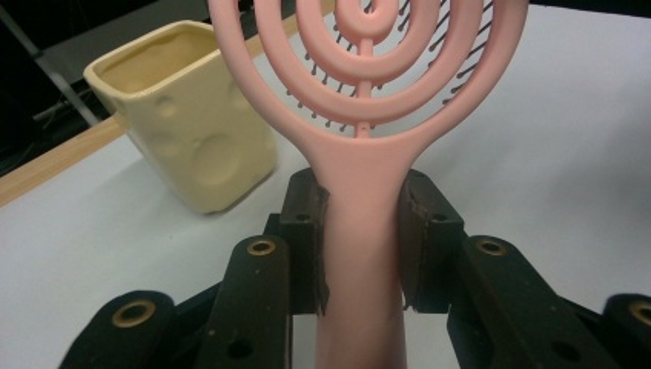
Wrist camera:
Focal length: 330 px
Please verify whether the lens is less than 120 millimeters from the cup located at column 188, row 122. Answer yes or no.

No

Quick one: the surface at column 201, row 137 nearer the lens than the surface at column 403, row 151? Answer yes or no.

No

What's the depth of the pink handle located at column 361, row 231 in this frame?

78 millimeters

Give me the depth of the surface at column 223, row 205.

252 millimeters

